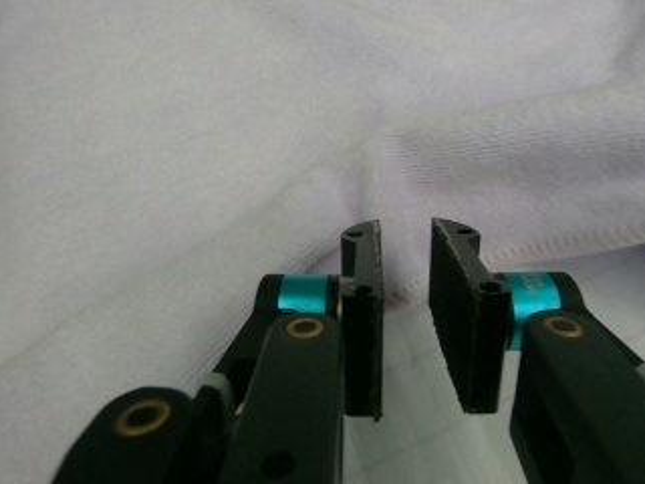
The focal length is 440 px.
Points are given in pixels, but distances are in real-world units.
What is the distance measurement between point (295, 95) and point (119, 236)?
0.272 ft

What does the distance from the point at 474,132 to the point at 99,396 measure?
11.6 cm

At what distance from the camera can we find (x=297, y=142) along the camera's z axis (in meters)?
0.16

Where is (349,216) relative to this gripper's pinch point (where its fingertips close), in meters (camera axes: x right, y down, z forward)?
(-0.010, -0.014, 0.022)

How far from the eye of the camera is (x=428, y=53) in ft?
0.57

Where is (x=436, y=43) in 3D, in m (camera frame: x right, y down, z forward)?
(0.047, -0.082, 0.176)

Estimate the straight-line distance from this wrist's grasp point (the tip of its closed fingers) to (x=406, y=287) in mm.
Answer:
8

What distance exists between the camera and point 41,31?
0.21 metres

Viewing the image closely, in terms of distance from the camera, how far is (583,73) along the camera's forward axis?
0.16 m

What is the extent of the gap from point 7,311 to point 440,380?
0.413 feet

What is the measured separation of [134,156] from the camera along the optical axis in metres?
0.17

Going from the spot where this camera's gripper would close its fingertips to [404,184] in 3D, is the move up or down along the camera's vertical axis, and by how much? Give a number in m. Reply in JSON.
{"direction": "up", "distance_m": 0.024}

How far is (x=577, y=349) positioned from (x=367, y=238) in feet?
0.16

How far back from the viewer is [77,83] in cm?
18.9

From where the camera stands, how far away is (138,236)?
0.482 ft

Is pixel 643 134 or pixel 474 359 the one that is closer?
pixel 474 359

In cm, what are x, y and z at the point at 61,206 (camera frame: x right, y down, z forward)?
(-8.9, -1.2, 15.8)

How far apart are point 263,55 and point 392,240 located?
0.11m

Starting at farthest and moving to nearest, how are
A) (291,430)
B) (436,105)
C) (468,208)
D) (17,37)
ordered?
(17,37) > (436,105) > (468,208) > (291,430)

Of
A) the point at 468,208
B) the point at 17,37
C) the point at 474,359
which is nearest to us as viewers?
the point at 474,359

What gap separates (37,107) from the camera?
7.28 inches

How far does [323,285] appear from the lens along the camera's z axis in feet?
0.28

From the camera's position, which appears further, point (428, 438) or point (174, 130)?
point (174, 130)

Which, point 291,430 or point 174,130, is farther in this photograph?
point 174,130

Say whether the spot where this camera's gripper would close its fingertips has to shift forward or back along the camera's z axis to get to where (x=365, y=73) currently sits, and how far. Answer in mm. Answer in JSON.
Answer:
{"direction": "forward", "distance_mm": 63}

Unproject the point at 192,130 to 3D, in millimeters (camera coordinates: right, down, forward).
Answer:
(-49, -43, 172)

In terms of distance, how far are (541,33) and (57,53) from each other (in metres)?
0.21
